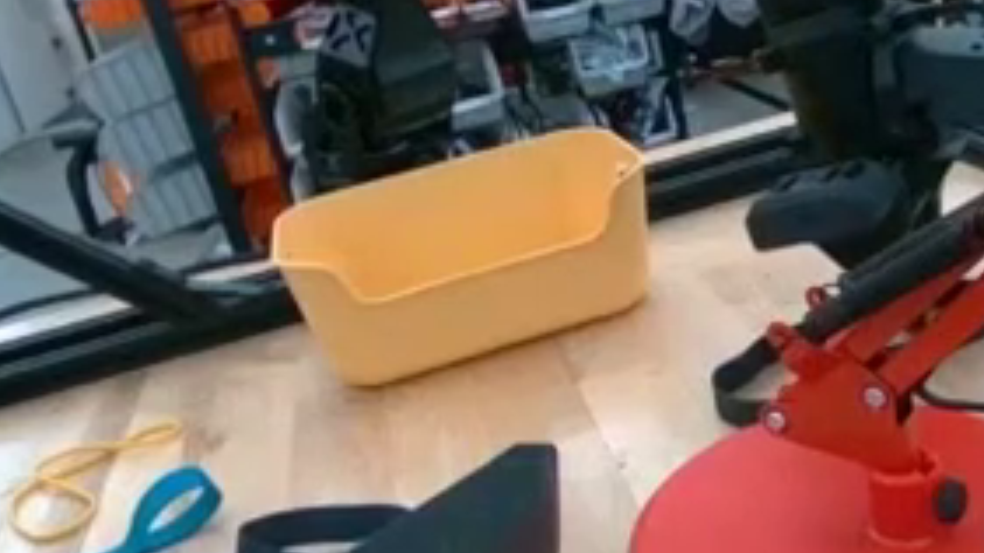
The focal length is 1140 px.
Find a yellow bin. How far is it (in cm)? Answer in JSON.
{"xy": [442, 239], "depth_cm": 69.9}
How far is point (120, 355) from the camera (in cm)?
70.6
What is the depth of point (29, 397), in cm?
69.8
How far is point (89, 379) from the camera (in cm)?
70.5
